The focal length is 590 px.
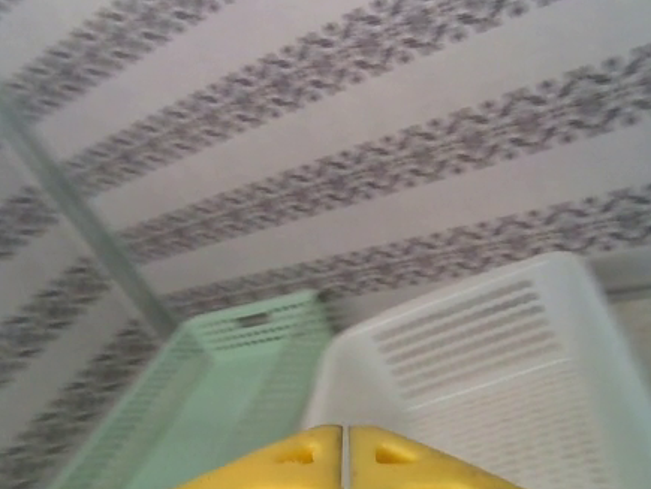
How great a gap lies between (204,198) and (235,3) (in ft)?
0.939

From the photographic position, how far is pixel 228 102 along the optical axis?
2.344ft

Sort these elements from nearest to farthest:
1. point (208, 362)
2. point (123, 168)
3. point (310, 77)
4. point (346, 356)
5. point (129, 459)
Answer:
point (346, 356)
point (310, 77)
point (129, 459)
point (123, 168)
point (208, 362)

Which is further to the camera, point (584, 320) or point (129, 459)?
point (129, 459)

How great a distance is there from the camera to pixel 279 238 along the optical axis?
812 mm

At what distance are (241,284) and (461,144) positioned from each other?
429 mm

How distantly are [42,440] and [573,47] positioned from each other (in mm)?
843

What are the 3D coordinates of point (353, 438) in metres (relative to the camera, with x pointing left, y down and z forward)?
(-0.004, 0.028, 0.086)

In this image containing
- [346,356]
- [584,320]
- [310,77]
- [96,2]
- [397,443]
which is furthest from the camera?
[96,2]

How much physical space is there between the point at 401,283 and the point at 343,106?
0.806ft

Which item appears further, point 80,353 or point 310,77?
point 80,353

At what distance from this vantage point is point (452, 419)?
57.3cm

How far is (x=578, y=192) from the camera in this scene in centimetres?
59.3

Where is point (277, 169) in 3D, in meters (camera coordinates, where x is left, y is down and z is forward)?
(0.060, -0.094, 0.744)

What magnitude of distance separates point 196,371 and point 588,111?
2.142ft

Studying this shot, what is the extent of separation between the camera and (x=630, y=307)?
582 mm

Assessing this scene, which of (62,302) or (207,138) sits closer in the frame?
(207,138)

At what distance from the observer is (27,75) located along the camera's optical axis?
0.829m

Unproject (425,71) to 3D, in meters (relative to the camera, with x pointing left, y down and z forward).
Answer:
(-0.101, -0.175, 0.588)

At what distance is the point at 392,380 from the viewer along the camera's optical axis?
1.994 ft

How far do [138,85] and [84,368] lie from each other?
1.461ft

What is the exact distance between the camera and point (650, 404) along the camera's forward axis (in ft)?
1.154

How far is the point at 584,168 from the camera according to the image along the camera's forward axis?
1.887ft
